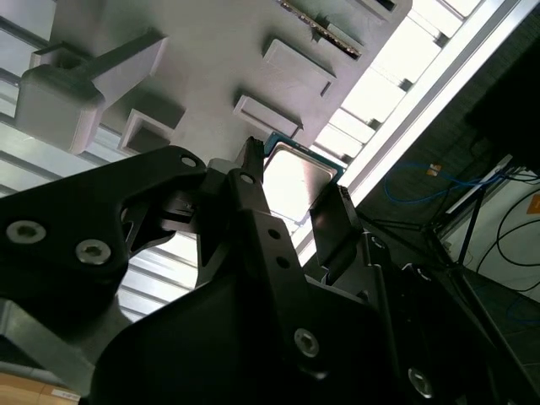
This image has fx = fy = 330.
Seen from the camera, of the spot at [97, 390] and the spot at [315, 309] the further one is the spot at [315, 309].
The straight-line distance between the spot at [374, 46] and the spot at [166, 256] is 29.9 cm.
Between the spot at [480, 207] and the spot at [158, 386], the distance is 129.9 cm.
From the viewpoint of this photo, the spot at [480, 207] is 112.5 cm away.
